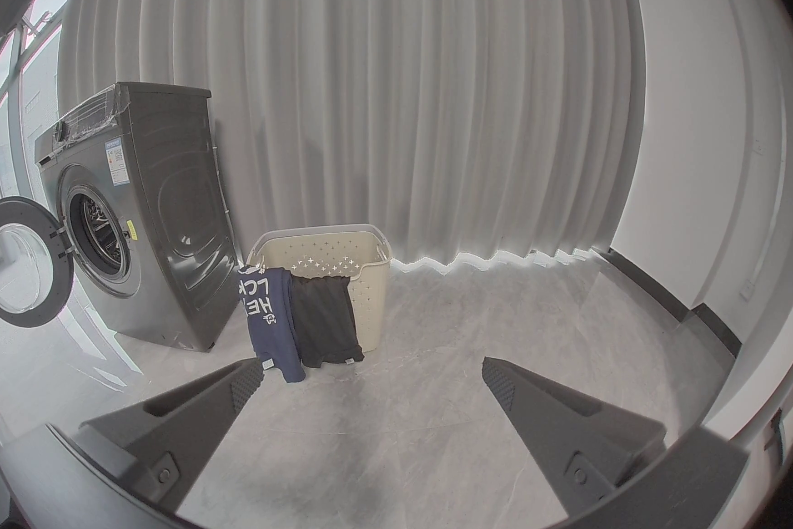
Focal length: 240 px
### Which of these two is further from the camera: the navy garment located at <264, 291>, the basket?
the basket

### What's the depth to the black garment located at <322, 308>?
around 55.3 cm

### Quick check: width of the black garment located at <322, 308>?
around 15.1 cm

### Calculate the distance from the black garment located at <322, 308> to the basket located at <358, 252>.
around 30.2 cm

